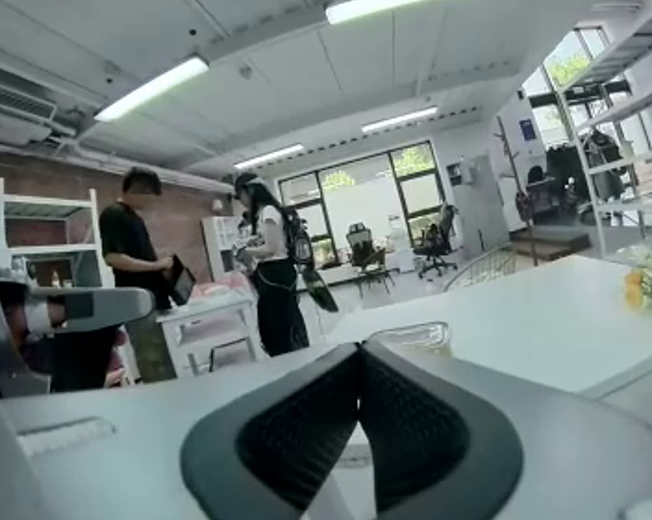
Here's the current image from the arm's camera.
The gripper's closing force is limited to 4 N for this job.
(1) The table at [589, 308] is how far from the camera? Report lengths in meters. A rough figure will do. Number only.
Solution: 0.4
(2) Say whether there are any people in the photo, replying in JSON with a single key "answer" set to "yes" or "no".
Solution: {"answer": "yes"}
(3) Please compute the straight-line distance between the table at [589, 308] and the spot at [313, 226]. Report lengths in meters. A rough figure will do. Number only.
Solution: 4.7
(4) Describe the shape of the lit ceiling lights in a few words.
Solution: Long and narrow, like bars
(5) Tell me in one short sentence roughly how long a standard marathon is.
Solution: A standard marathon is about 42.2 kilometres long.
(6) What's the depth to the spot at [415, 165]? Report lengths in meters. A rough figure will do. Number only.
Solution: 4.4
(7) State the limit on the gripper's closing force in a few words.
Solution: 4 N
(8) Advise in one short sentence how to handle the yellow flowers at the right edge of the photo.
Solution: Grip them lightly by the stems so the petals aren't crushed.
